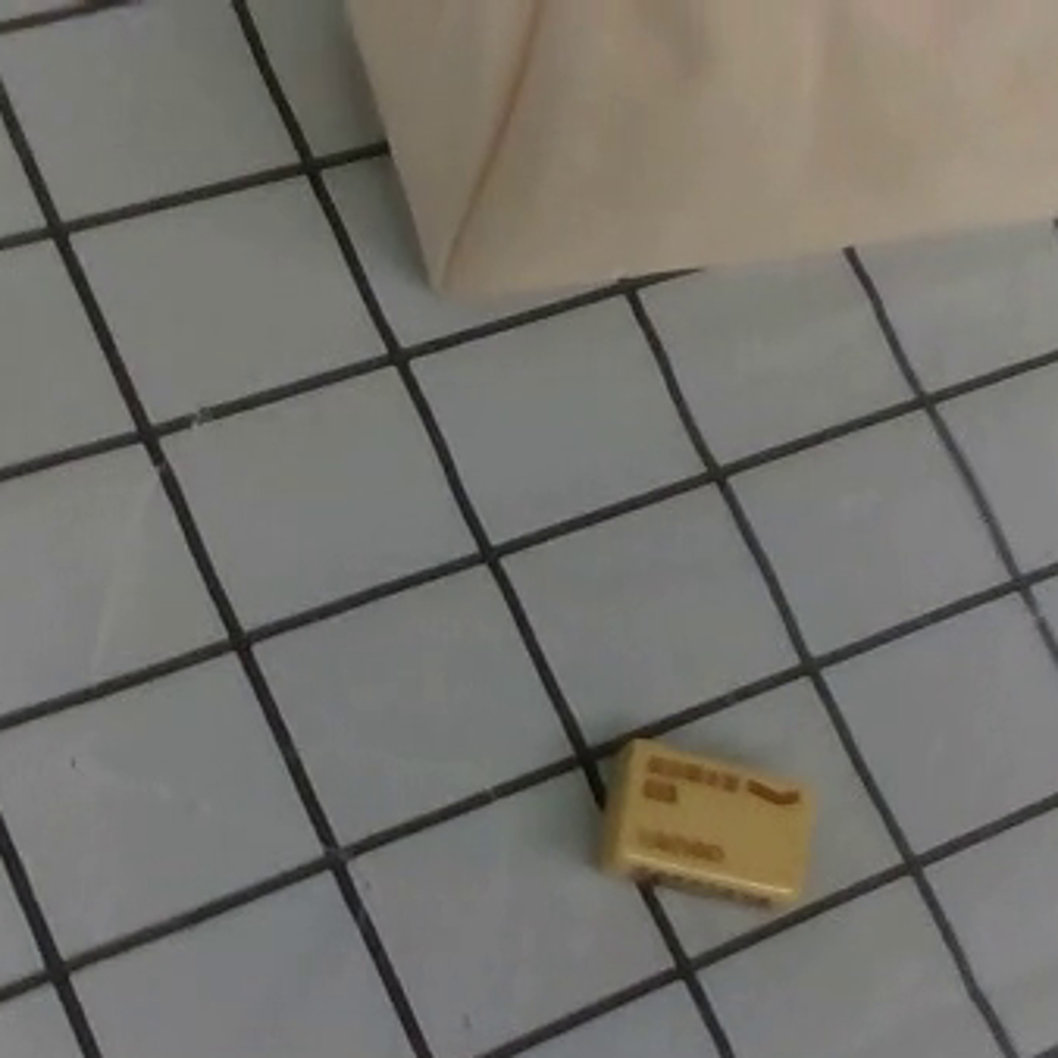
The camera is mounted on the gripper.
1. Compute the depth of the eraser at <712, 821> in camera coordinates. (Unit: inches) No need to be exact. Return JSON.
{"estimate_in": 13}
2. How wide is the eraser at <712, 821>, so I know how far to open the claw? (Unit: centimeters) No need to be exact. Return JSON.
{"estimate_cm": 2}
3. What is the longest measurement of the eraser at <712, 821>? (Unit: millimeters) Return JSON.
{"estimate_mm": 37}
